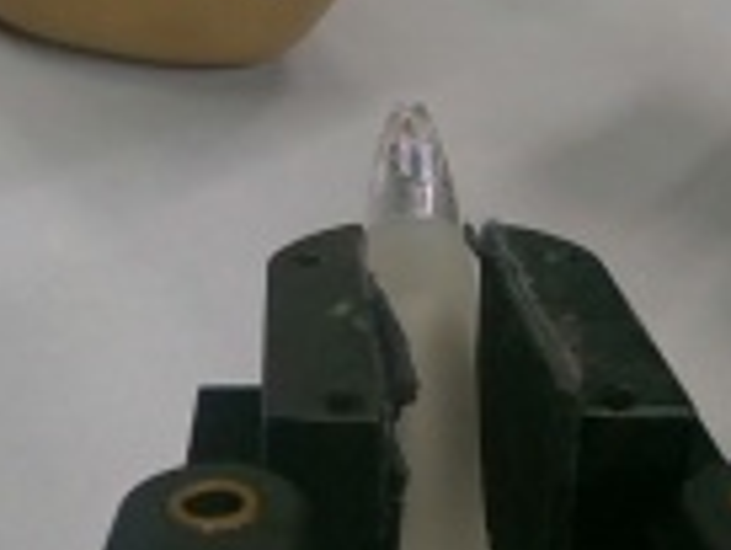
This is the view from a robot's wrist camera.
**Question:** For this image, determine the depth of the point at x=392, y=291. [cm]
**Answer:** 9.4 centimetres from the camera.

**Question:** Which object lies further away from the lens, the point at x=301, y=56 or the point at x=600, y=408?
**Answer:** It would be the point at x=301, y=56.

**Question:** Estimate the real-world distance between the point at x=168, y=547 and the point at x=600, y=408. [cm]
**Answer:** Around 2.9 centimetres, point to point.

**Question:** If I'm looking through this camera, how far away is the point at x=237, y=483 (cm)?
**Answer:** Around 7.2 centimetres.

